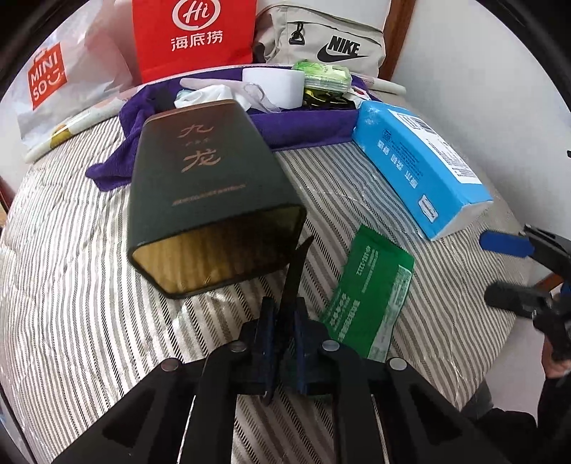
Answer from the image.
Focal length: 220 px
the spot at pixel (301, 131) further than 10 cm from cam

yes

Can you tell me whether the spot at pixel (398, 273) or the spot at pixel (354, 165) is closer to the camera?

the spot at pixel (398, 273)

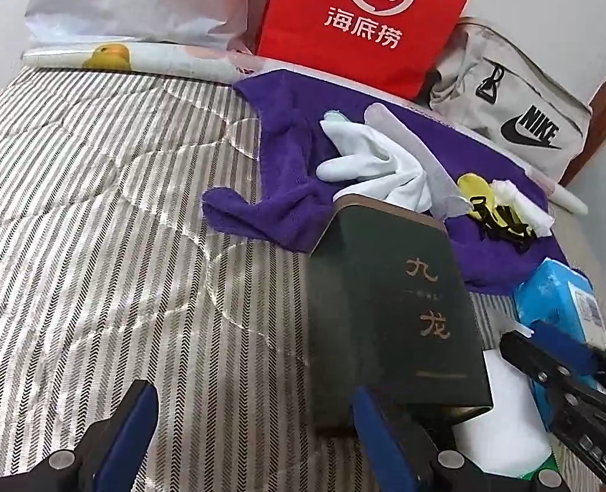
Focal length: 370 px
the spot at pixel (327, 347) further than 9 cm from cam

yes

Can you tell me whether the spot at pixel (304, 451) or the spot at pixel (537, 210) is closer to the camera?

the spot at pixel (304, 451)

